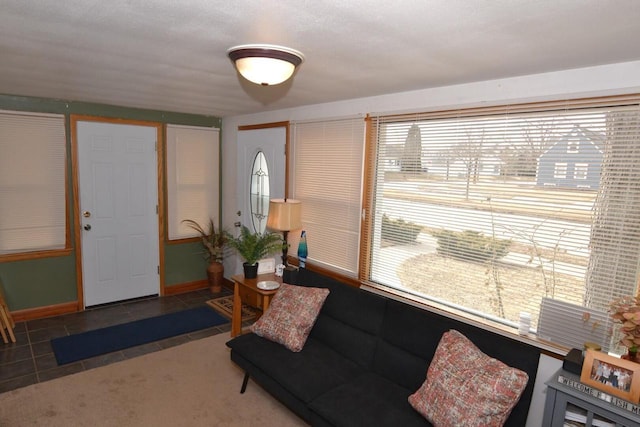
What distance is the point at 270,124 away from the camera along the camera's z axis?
4.29 metres

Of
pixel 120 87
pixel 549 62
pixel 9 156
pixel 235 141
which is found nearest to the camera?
pixel 549 62

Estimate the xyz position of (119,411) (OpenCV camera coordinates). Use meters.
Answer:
(-1.38, 1.36, 2.62)

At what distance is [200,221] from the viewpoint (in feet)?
16.9

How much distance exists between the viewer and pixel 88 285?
14.3 ft

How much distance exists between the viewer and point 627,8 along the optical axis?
1.33 m

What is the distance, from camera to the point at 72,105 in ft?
13.3

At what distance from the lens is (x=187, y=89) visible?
3135 millimetres

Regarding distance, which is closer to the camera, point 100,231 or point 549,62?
point 549,62

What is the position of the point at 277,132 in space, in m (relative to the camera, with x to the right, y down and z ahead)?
(-0.47, -0.89, 4.21)

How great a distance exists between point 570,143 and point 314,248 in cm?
235

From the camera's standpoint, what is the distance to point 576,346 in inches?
85.4

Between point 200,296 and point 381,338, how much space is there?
308cm

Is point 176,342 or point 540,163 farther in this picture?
point 176,342

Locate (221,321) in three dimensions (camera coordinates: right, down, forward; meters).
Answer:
(-1.08, 1.18, 4.18)

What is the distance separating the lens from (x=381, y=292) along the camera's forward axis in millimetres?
3203

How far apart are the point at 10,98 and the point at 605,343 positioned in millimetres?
5185

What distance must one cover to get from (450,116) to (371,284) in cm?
151

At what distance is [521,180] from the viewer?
93.2 inches

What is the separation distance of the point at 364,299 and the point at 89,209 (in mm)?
3344

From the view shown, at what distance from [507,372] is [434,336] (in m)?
0.50

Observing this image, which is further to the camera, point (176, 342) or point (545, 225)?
point (176, 342)

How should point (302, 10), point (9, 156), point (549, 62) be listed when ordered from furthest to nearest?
point (9, 156)
point (549, 62)
point (302, 10)
